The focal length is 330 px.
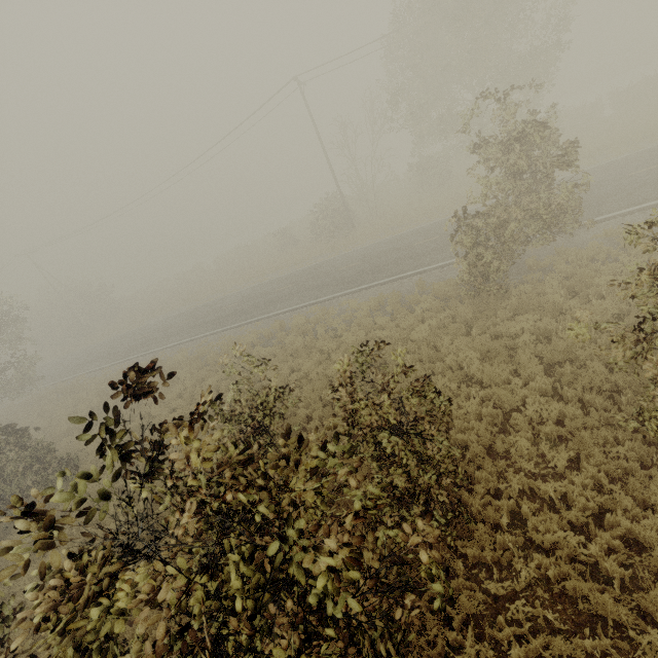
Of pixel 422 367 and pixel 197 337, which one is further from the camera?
pixel 197 337

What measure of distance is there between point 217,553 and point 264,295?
70.5ft

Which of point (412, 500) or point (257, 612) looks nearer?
point (257, 612)

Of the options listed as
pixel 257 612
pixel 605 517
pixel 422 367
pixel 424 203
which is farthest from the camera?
pixel 424 203

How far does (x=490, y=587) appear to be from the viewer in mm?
5211

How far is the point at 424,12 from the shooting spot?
19.7m

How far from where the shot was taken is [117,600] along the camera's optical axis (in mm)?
2850

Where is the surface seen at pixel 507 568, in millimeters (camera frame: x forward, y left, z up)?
(5613, -3043, -4078)

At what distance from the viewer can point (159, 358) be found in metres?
21.7

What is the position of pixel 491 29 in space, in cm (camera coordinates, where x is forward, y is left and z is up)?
(1802, -892, 1641)

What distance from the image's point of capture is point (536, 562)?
5191 millimetres

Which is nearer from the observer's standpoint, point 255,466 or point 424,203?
point 255,466

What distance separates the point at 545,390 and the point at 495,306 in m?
4.00

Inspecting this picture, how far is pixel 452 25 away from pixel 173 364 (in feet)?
82.3

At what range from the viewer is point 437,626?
16.0 ft

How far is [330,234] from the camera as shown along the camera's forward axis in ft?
93.7

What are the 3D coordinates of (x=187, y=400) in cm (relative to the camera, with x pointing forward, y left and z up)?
(1498, 644, -325)

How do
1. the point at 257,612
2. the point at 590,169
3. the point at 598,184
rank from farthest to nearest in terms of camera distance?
the point at 590,169 > the point at 598,184 > the point at 257,612

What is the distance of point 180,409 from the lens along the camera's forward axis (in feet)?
46.5

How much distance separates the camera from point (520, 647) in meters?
4.80

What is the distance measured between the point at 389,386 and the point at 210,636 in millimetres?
4110

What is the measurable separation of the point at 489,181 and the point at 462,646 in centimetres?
1148
